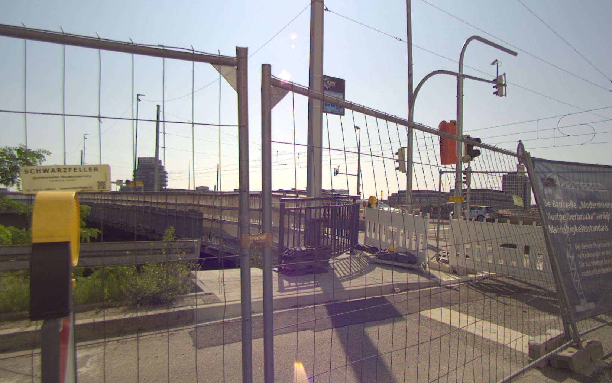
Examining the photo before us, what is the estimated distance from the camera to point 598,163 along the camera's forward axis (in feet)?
15.7

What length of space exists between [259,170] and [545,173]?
3.96 m

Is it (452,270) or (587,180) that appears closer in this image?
(587,180)

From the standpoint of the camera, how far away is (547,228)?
399 cm

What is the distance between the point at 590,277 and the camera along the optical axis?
13.8 feet

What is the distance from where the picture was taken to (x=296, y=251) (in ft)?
21.2

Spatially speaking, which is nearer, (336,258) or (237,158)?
(237,158)

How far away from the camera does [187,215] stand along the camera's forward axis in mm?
16320

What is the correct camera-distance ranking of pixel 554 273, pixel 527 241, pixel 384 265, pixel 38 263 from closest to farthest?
pixel 554 273
pixel 38 263
pixel 527 241
pixel 384 265

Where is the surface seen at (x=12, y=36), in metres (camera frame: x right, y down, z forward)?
(-0.95, -0.48, 1.17)

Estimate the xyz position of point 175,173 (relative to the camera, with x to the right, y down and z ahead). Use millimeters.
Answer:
(-424, -58, 1181)

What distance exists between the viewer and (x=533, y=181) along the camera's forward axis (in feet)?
12.9

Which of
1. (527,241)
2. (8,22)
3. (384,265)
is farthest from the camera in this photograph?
(384,265)

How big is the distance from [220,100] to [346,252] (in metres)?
7.22

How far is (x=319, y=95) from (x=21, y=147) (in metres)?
6.41

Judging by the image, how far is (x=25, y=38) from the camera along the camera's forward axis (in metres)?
1.19

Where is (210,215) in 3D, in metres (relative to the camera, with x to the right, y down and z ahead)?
(-3.83, 0.94, 14.58)

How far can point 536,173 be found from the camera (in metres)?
4.05

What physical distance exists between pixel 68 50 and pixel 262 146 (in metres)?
0.74

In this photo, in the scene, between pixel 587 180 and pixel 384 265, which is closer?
pixel 587 180

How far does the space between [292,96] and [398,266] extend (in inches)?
244

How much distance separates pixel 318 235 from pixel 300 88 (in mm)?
7845

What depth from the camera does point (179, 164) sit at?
123 centimetres
